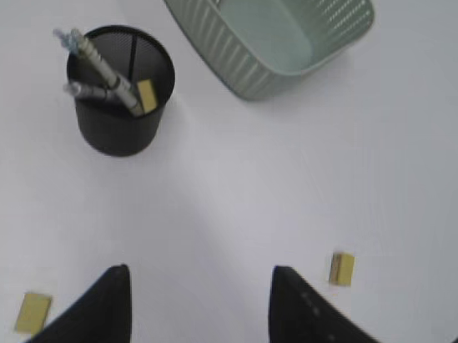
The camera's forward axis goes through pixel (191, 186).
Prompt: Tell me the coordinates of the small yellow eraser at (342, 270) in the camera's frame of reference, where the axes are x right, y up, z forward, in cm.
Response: (15.2, -8.5, 41.3)

